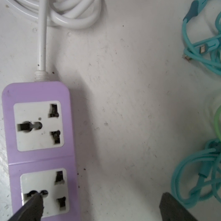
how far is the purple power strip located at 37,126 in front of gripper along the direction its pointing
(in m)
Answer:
0.033 m or so.
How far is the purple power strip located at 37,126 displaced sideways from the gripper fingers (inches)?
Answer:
It's 1.9 in to the left.
